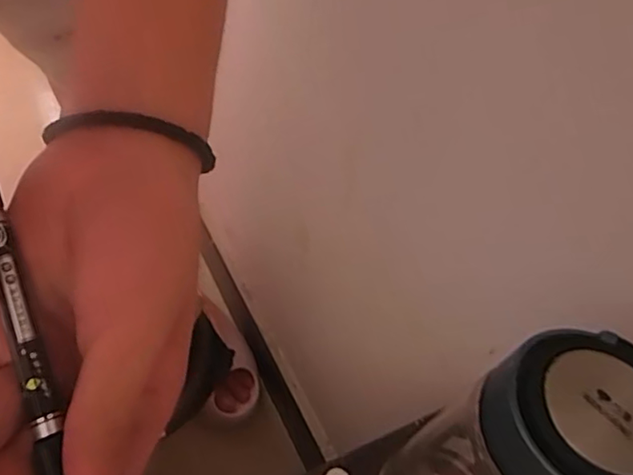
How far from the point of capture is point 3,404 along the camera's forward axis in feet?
0.567

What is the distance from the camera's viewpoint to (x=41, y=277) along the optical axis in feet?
0.626

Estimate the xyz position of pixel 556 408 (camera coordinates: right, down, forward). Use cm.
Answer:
(9.2, 6.7, 26.8)

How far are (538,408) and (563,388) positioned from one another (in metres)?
0.016

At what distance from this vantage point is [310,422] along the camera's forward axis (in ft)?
2.757

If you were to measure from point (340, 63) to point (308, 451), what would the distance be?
0.567m

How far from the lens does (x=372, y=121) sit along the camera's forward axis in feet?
1.523

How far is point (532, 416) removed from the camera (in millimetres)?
265

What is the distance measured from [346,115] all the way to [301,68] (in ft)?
0.181

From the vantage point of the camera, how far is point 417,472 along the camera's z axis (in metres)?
0.450

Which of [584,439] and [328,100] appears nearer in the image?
[584,439]

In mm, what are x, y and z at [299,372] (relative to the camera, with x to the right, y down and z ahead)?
(-31, 183, 850)

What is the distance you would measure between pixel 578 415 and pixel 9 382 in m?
0.218

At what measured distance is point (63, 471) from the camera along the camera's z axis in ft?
0.546

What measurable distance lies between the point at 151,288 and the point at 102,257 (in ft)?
0.058

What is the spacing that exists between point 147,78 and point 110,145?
3.1cm

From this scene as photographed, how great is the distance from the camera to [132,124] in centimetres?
19.5

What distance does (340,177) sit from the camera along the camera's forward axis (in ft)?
1.719

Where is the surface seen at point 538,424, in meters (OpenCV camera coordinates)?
(0.084, 0.072, 0.264)
